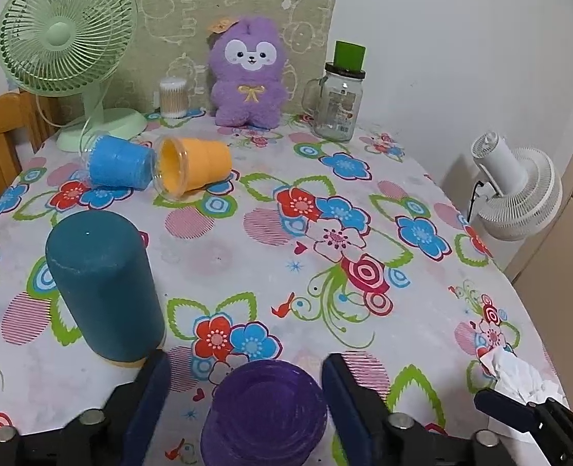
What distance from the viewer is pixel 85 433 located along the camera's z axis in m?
0.053

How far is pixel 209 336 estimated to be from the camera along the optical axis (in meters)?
0.230

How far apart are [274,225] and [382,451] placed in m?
0.292

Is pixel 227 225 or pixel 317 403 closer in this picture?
pixel 317 403

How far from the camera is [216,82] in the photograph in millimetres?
530

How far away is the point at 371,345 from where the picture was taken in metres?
0.249

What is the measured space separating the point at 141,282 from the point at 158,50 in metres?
0.548

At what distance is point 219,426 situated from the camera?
11.2 cm

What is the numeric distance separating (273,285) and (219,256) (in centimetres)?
6.0

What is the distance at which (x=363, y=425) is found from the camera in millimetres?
74

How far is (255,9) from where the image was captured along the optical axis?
0.501m

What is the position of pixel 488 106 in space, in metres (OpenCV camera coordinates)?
(0.582, -0.373, 0.711)

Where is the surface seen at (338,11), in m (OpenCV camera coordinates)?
(0.124, -0.458, 0.529)

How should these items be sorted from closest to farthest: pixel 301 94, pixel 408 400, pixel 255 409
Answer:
pixel 255 409
pixel 408 400
pixel 301 94

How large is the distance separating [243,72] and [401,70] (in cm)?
37.9

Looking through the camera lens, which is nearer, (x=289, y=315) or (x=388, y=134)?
(x=289, y=315)

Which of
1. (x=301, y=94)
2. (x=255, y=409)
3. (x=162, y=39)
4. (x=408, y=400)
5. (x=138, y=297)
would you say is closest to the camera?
(x=255, y=409)

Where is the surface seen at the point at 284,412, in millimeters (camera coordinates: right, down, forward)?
(1, 78, 123)

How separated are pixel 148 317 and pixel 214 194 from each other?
0.220 m

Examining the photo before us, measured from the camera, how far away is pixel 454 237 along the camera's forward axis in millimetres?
399

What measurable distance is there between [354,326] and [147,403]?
0.699 ft

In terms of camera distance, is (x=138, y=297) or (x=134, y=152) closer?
(x=138, y=297)

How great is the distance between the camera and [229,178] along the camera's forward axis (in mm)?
406
